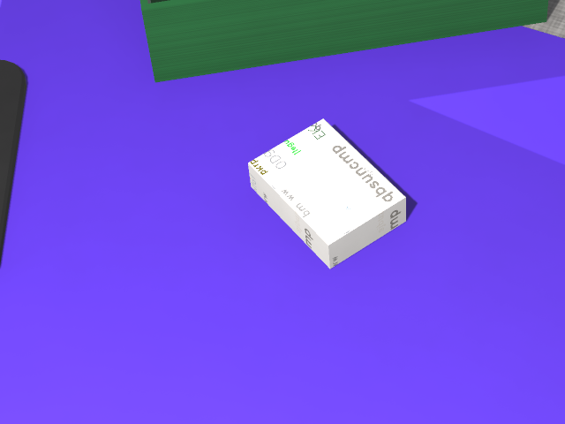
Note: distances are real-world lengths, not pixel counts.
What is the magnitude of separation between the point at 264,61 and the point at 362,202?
0.575 feet

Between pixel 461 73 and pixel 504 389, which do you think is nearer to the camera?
pixel 504 389

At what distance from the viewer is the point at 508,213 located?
1.076 m

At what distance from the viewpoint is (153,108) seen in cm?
116.1

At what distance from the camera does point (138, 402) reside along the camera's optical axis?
1.000 metres

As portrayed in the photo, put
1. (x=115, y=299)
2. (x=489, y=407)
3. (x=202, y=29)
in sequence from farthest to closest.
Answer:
(x=202, y=29) → (x=115, y=299) → (x=489, y=407)

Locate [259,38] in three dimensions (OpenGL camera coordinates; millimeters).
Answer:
(-17, 128, -1158)

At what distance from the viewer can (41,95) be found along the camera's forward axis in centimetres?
117.7

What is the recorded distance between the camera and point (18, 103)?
1160mm

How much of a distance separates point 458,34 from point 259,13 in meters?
0.157

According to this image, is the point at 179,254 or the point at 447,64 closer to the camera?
the point at 179,254

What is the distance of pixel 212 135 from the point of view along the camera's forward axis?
114.0cm

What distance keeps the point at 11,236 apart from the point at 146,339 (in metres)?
0.135

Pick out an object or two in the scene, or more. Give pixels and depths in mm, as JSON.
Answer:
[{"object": "box", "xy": [327, 193], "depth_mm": 1063}]

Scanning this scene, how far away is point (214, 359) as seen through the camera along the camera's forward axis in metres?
1.016

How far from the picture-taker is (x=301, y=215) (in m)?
1.052

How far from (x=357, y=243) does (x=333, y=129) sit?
0.091 metres

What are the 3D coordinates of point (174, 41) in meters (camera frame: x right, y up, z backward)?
(-0.079, 0.124, -1.148)
